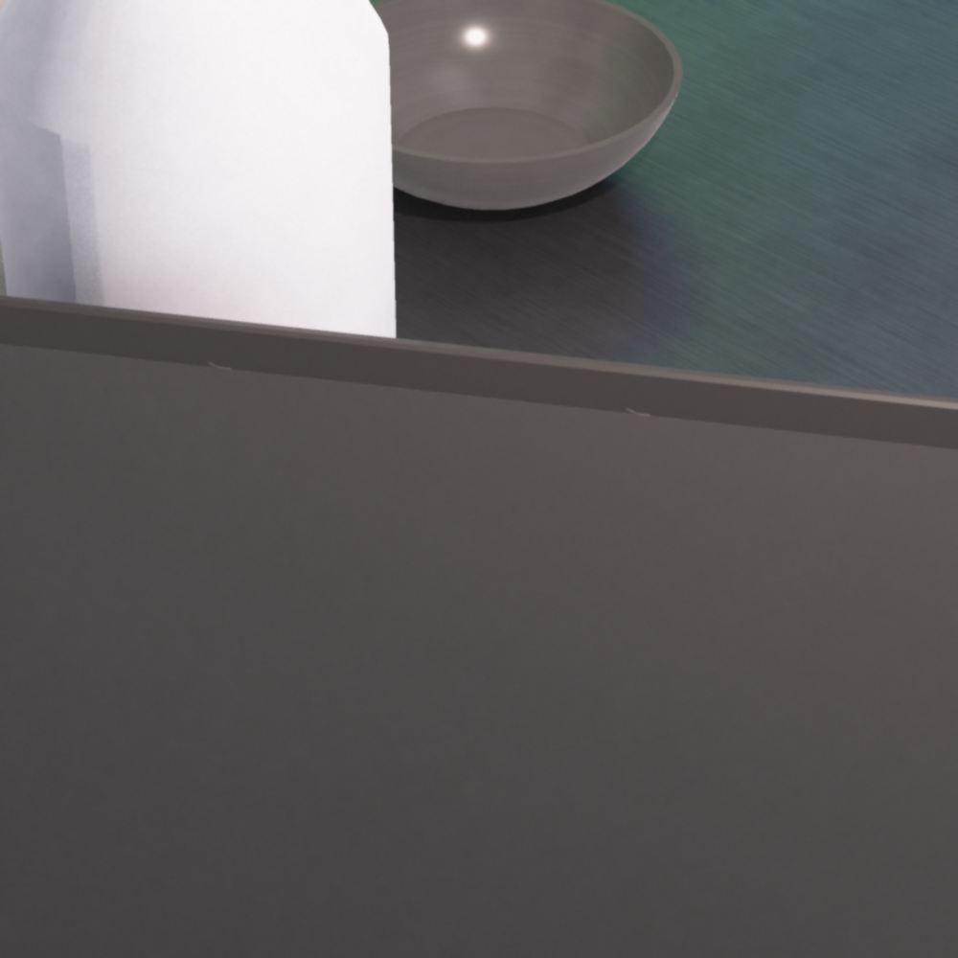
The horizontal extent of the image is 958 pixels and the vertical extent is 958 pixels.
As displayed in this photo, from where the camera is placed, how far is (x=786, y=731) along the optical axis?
611mm

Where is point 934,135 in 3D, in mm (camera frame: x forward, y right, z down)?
(1098, 165, -125)

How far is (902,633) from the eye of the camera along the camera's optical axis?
60.3 centimetres

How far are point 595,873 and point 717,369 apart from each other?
37.3 cm

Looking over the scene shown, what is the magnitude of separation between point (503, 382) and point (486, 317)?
0.392 meters

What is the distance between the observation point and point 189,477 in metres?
0.625

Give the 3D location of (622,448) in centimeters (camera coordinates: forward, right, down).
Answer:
(60.7, 2.9, -0.6)

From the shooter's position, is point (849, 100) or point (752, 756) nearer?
point (752, 756)

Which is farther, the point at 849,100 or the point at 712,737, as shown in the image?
the point at 849,100

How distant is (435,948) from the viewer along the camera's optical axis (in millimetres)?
633

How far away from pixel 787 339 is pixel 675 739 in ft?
1.279

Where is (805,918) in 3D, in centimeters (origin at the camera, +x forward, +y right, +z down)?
(61.7, 6.7, 9.0)

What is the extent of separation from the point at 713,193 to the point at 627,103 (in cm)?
4.9

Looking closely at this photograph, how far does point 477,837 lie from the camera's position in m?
0.627

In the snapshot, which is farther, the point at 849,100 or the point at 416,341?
the point at 849,100

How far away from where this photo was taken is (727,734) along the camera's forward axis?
613 millimetres

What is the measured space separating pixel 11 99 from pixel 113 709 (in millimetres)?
130

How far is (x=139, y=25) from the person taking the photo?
0.618 metres

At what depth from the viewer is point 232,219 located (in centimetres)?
63.2

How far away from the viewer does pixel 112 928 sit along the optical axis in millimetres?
646

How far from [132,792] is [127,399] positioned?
0.276 ft
